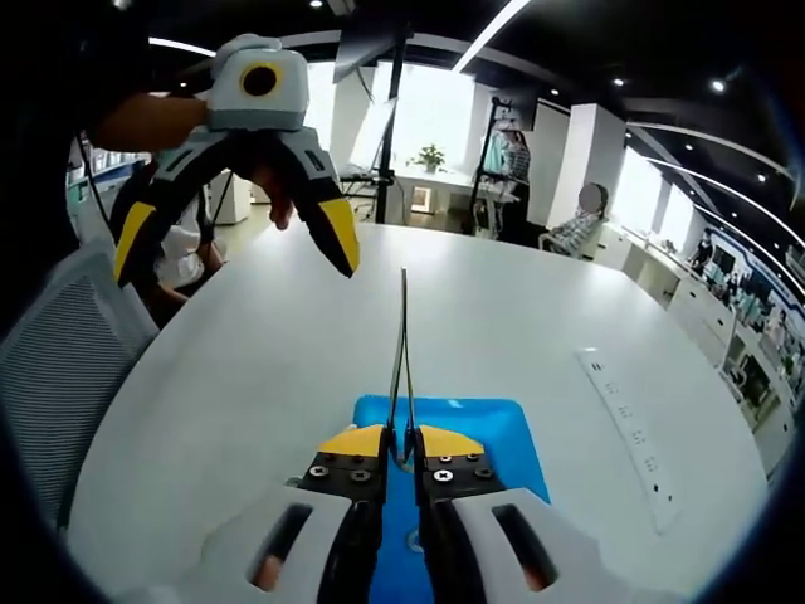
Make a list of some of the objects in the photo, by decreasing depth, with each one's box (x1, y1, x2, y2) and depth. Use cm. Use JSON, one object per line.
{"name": "green potted plant", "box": [414, 143, 445, 172], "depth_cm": 265.0}
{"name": "white cabinet", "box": [209, 171, 252, 225], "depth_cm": 255.3}
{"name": "white cabinet", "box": [594, 224, 633, 271], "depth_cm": 231.3}
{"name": "white desk", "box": [386, 166, 516, 224], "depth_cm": 195.4}

